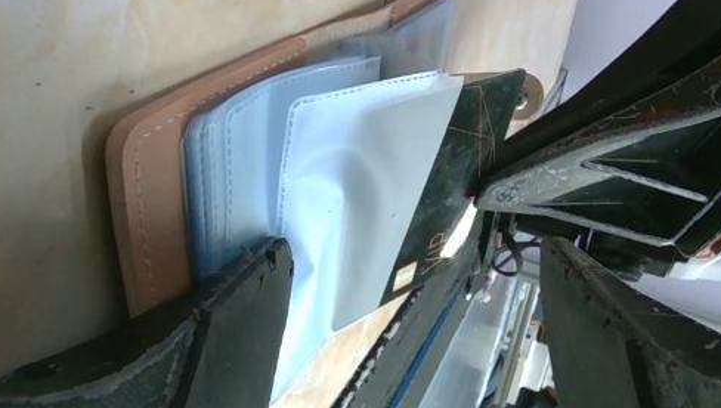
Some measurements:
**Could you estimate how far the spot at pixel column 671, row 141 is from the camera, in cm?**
19.8 centimeters

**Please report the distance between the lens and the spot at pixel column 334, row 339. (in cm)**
23.9 centimeters

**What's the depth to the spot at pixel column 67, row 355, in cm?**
8.7 centimeters

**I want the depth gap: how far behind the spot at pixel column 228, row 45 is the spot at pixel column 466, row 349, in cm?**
49.4 centimeters

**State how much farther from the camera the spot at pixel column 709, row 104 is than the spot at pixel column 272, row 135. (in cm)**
4.5 centimeters

